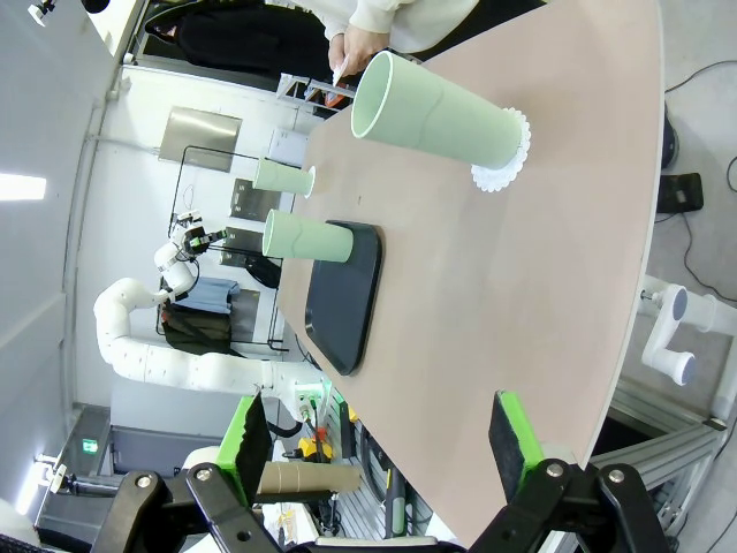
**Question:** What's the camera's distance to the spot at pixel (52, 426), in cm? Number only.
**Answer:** 339.4

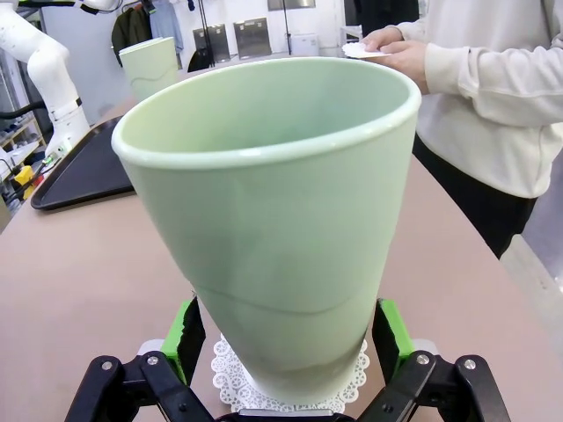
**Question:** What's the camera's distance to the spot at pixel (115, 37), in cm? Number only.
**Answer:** 310.7

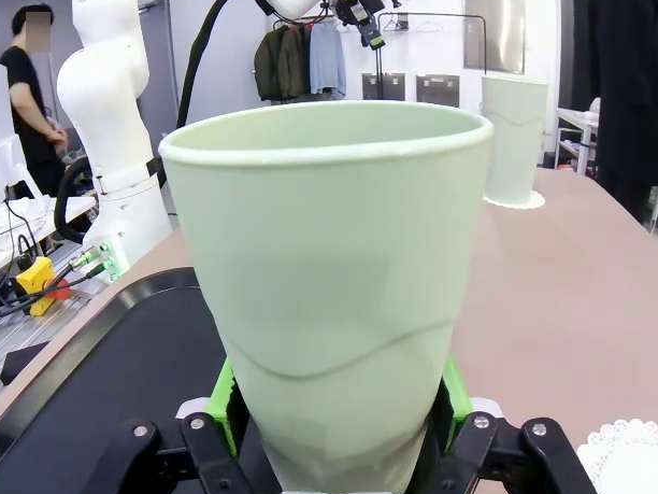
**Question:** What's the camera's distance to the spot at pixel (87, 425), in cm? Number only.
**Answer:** 18.6

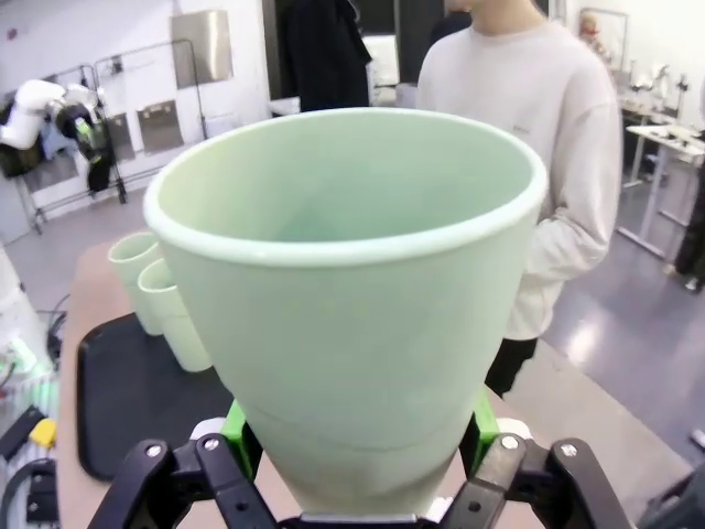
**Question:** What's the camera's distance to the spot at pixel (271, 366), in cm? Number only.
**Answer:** 6.6

